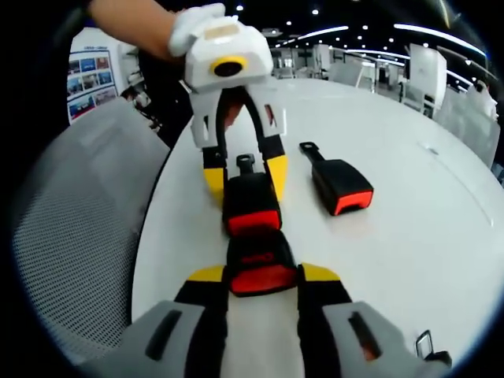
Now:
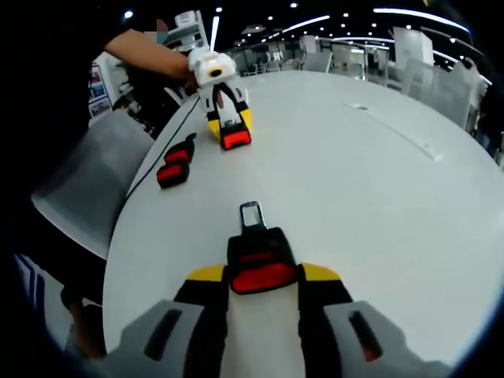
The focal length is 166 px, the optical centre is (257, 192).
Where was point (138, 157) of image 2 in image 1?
[148, 178]
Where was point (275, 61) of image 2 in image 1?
[287, 67]
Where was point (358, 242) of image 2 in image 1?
out of view
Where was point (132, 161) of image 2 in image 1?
[138, 186]
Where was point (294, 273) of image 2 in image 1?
on the gripper
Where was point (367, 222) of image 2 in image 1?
out of view
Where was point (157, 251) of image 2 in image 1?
out of view
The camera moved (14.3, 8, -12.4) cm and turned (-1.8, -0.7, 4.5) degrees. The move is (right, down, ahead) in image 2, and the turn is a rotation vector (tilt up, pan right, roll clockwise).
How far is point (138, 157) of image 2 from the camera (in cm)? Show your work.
Match in image 1: (148, 178)
Lens distortion: too large to triangulate
Depth by eye ≈ 37.1 cm
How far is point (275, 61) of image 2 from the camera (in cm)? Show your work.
Match in image 1: (287, 67)
Lens distortion: too large to triangulate
Depth by eye ≈ 414.4 cm
